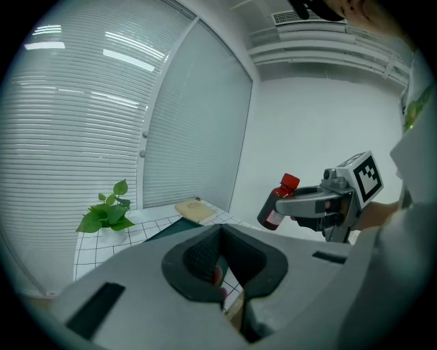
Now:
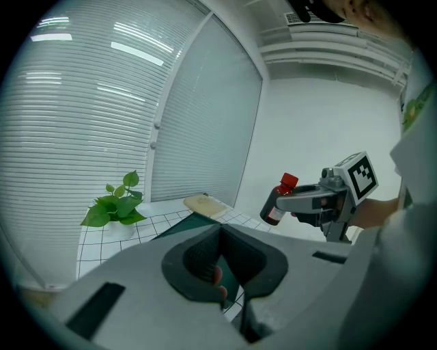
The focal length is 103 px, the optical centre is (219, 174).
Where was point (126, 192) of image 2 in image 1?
[116, 200]
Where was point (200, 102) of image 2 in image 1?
[189, 108]
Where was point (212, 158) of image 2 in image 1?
[203, 163]
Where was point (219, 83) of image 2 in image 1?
[208, 87]
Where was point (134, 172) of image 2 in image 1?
[124, 181]
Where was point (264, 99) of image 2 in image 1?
[255, 101]
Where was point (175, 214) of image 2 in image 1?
[166, 219]
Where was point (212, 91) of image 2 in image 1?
[201, 96]
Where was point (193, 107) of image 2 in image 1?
[182, 113]
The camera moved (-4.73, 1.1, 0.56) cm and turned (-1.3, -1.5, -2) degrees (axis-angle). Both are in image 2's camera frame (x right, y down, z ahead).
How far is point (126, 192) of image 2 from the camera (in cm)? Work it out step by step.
Same point in image 1: (116, 200)
Lens distortion: too large to triangulate
Estimated depth ~ 27.0 cm
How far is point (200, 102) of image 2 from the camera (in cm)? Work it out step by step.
Same point in image 1: (189, 108)
Lens distortion: too large to triangulate
Estimated depth ~ 61.5 cm
